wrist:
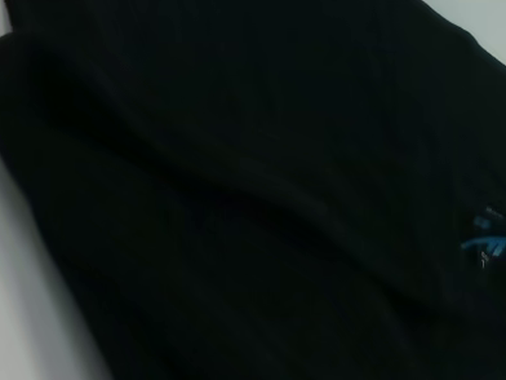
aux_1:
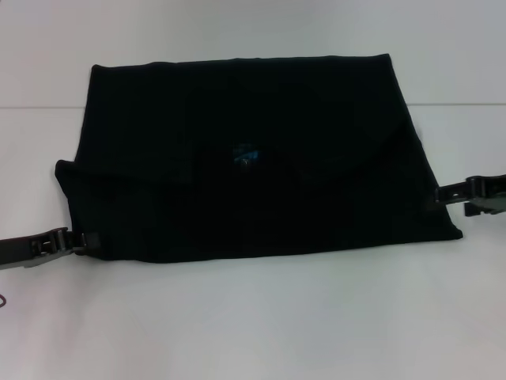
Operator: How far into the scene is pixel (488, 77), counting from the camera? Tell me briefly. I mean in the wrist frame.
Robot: Measured from the camera, pixel (488, 77) is 0.585 m away.
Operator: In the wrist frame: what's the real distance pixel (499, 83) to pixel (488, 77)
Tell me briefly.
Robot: The straight-line distance between pixel (499, 83) and pixel (488, 77) is 0.016 m.
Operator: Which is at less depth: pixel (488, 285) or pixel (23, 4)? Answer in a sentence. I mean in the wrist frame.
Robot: When pixel (488, 285) and pixel (23, 4) are compared by distance to the camera, the closer is pixel (23, 4).
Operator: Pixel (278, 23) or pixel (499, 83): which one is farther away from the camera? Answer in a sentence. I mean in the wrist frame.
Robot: Between pixel (499, 83) and pixel (278, 23), the one that lies farther from the camera is pixel (499, 83).
